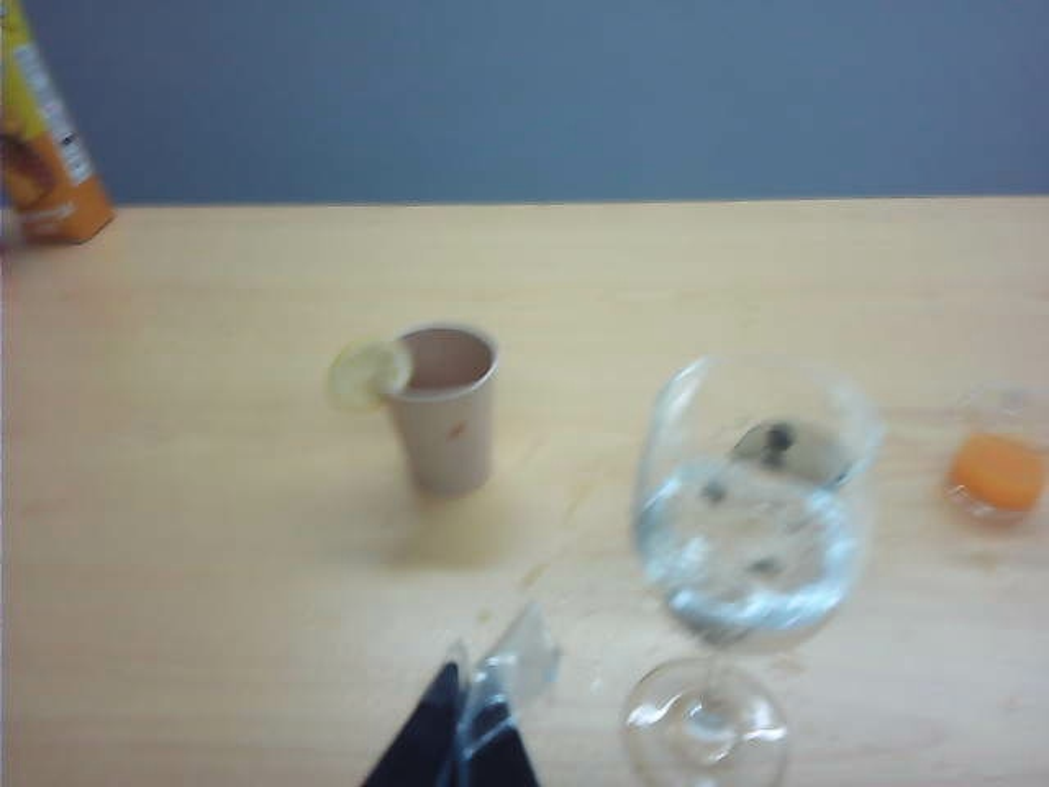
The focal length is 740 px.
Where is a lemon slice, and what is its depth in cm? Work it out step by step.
Location: (369, 369)
Edges: (328, 375), (410, 375)
Size in pixels = 410 - 328 = 82 px
Actual size ≈ 4.6 cm
Distance = focal length * actual size / size in pixels = 740 * 4.6 / 82 = 41.5 cm
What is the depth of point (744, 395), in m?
0.535
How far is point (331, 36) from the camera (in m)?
0.716
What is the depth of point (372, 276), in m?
0.693
